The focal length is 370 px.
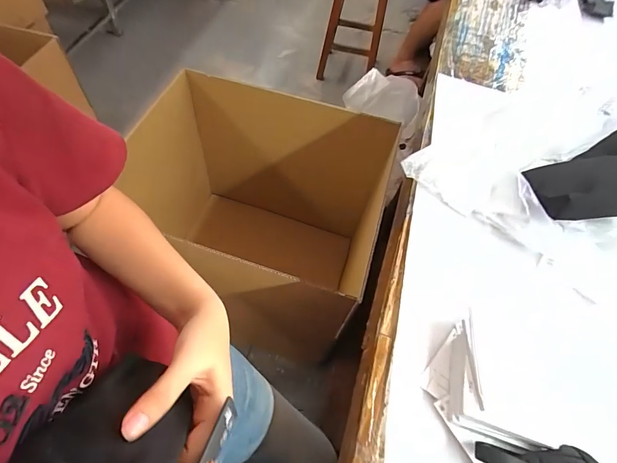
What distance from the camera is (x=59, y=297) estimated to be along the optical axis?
22.7cm

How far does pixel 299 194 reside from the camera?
1.27 metres

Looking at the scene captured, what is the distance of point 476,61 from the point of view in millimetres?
850

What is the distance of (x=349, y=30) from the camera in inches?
85.10

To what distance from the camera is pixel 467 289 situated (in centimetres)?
53.3

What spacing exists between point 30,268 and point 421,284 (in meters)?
0.45

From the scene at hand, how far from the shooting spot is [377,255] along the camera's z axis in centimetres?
81.3

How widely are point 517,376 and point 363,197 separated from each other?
712 millimetres

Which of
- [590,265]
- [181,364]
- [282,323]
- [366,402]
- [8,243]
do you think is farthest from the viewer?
[282,323]

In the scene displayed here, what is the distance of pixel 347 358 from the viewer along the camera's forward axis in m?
1.06

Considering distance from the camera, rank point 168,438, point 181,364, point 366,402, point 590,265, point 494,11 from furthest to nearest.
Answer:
1. point 494,11
2. point 590,265
3. point 366,402
4. point 181,364
5. point 168,438

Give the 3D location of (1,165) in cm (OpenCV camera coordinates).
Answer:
(-17.6, -3.8, 19.3)

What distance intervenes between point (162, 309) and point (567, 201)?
20.83 inches

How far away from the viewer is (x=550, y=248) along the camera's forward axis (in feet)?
1.81

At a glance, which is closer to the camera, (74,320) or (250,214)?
(74,320)

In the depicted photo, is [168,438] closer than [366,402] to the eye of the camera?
Yes

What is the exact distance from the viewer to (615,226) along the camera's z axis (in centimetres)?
56.8

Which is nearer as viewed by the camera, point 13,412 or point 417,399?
point 13,412

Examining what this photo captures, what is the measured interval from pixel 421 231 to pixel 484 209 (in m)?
0.10

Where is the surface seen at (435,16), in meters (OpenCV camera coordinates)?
(0.545, -0.936, 1.665)

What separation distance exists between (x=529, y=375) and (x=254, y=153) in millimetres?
903

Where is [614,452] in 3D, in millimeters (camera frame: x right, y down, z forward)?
(348, 254, 461)

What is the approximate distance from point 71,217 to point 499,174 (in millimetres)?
590
